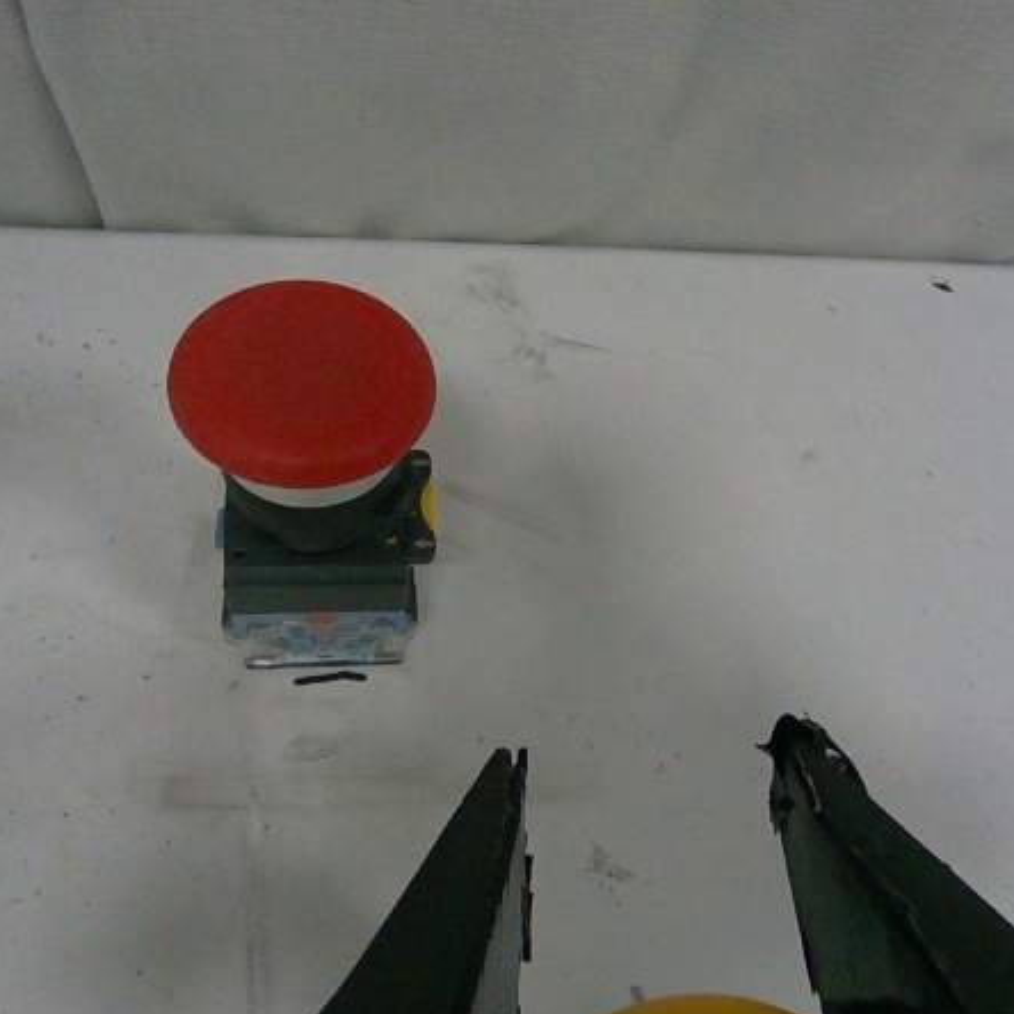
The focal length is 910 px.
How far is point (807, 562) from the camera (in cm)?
22.4
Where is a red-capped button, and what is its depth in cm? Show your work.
Pixel: (302, 387)
Opposite edges: (170, 384), (435, 384)
Size in the image = 435 − 170 = 265 px
Physical size ≈ 3.7 cm
Depth = focal length × physical size ÷ size in the image = 910 × 3.7 ÷ 265 = 12.7 cm
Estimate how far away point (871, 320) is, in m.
0.27
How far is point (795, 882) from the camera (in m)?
0.10
